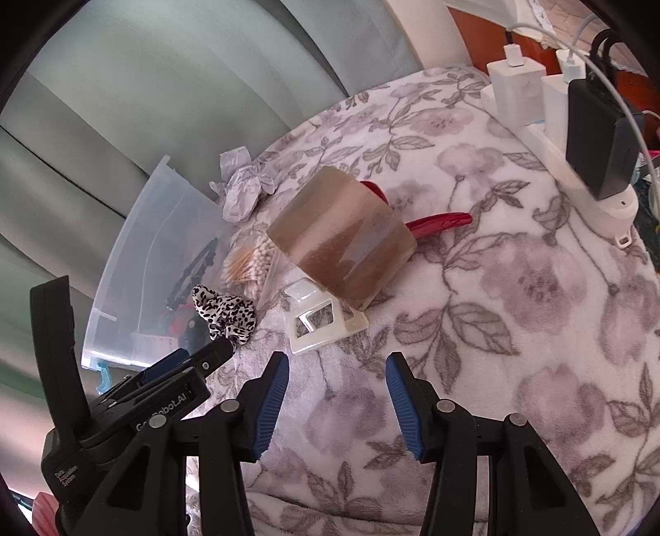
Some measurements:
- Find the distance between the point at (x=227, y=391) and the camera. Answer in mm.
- 241 mm
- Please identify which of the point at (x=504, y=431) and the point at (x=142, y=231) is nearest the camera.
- the point at (x=504, y=431)
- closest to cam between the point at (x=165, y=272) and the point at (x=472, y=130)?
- the point at (x=472, y=130)
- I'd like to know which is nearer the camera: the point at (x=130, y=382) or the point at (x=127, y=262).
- the point at (x=130, y=382)
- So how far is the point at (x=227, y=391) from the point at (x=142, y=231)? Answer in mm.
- 209 mm
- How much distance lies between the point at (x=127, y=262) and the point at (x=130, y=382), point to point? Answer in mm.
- 133 mm
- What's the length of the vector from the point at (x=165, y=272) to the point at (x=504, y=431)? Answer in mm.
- 331 mm
